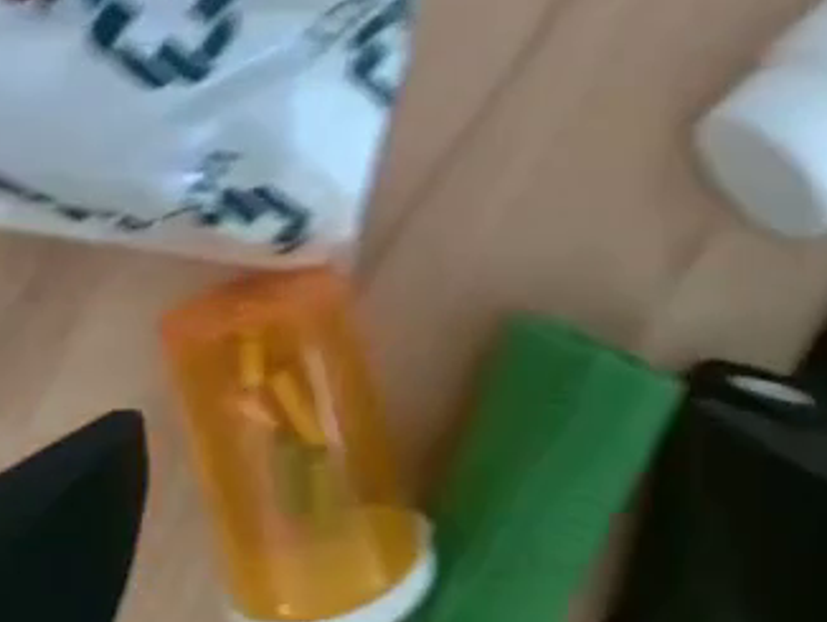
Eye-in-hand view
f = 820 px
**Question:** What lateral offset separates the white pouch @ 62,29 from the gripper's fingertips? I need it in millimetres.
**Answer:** Left 53 mm.

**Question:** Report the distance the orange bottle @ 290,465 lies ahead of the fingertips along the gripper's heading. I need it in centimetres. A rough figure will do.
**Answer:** 4 cm.

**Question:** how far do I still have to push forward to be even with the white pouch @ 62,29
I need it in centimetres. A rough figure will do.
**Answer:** 4 cm.

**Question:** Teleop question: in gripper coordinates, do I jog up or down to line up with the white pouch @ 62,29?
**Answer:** Up.

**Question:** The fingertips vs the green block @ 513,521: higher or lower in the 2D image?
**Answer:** Higher.

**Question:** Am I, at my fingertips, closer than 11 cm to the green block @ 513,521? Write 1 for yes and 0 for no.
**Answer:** 1

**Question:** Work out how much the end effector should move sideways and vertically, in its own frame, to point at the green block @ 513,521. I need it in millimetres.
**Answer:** Right 29 mm, down 51 mm.

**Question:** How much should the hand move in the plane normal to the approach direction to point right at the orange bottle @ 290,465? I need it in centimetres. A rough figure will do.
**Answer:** Left 2 cm, down 3 cm.

